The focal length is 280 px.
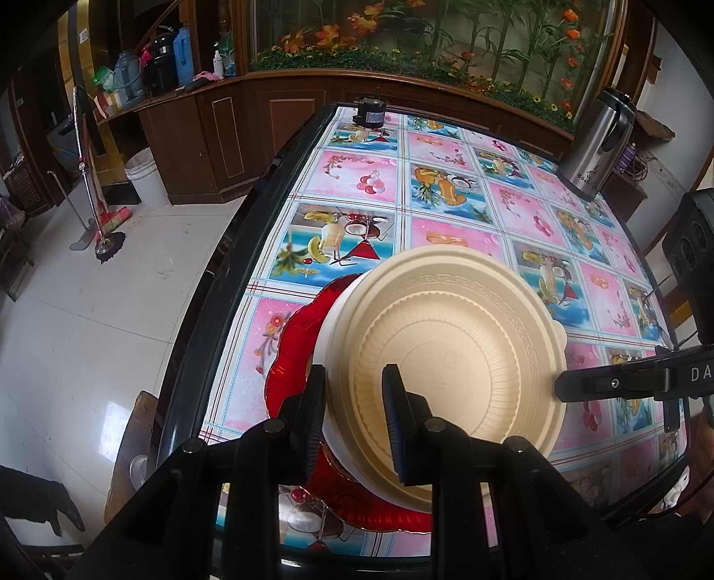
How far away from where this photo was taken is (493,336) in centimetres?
16.8

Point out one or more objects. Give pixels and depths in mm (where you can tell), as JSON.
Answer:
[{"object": "steel thermos jug", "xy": [598, 143]}, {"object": "cream bowl", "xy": [451, 357], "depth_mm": 166}]

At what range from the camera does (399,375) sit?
0.107 m

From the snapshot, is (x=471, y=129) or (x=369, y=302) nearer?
(x=369, y=302)

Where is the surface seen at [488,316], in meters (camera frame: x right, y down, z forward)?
(0.089, 0.012, 0.169)

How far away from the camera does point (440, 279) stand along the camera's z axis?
16.4 centimetres

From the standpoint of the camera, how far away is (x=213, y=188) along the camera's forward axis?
1345mm

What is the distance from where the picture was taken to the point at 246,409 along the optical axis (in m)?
0.197

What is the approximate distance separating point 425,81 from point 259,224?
1170mm

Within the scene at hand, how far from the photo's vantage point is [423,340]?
166mm

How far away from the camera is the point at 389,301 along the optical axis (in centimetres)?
15.8

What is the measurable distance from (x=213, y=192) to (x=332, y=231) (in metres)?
1.447

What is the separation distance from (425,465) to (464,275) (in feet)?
0.412

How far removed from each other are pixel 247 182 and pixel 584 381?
1732 mm

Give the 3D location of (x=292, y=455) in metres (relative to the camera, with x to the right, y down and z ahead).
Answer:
(-0.019, 0.045, 0.068)

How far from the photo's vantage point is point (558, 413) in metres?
0.120

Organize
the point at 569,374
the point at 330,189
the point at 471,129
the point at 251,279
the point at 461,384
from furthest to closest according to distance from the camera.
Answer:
the point at 471,129, the point at 330,189, the point at 251,279, the point at 461,384, the point at 569,374

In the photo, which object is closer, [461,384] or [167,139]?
[461,384]
